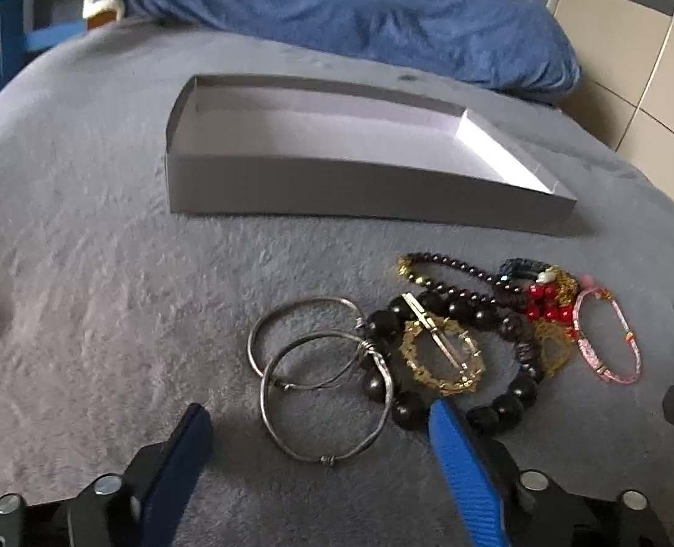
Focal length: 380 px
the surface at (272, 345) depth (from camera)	14.4 cm.
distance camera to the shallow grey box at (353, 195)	20.6 cm.
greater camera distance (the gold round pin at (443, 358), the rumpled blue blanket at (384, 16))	The rumpled blue blanket.
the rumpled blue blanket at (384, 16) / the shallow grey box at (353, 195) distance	88.7 cm.
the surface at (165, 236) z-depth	17.7 cm.
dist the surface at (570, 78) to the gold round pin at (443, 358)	113.6 cm.
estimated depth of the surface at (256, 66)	48.8 cm.
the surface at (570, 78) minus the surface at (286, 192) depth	65.6 cm.
